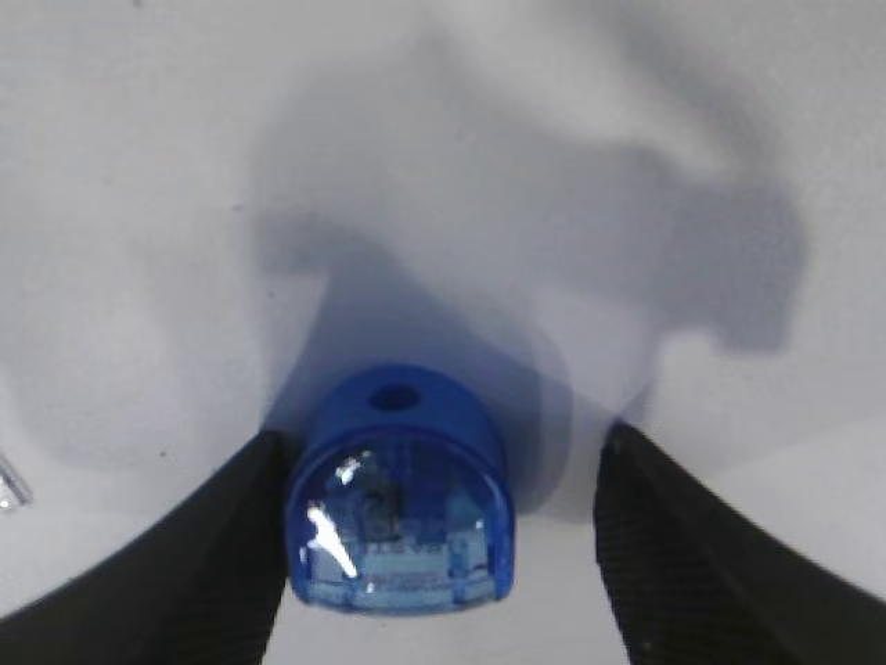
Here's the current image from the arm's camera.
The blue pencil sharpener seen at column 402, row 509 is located 2.1 cm from the end effector's fingertips.
